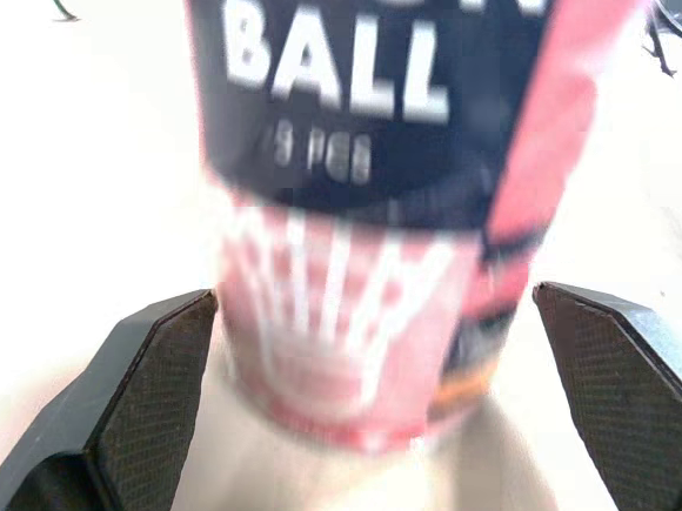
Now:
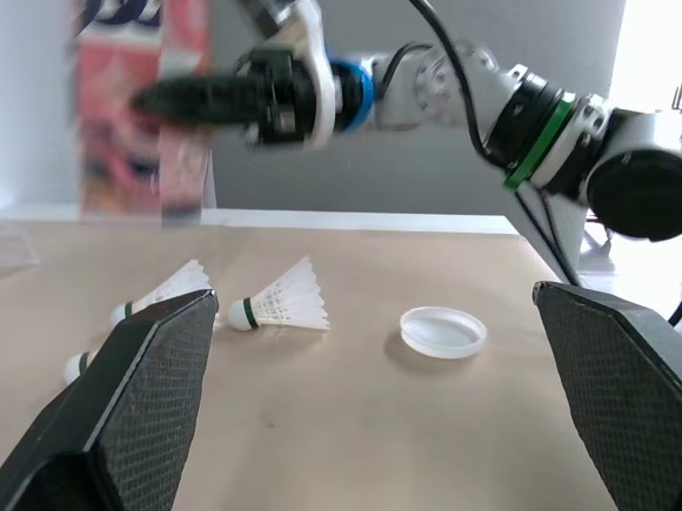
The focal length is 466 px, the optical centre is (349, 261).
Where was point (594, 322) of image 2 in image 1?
on the gripper
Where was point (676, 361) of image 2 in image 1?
on the gripper
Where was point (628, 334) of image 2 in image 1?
on the gripper
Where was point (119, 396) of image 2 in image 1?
on the gripper
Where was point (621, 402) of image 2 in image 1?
on the gripper
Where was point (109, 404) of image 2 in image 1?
on the gripper
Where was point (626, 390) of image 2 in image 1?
on the gripper
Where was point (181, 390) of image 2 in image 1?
on the gripper
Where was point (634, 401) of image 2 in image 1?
on the gripper
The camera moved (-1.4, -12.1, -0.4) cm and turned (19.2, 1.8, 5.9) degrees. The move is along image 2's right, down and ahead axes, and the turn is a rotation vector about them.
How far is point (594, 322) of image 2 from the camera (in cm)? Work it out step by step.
In image 1: it moves with the camera, so can't triangulate
Depth by eye ≈ 8.0 cm
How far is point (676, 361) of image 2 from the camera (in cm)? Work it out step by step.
In image 1: it moves with the camera, so can't triangulate
Depth by eye ≈ 6.5 cm
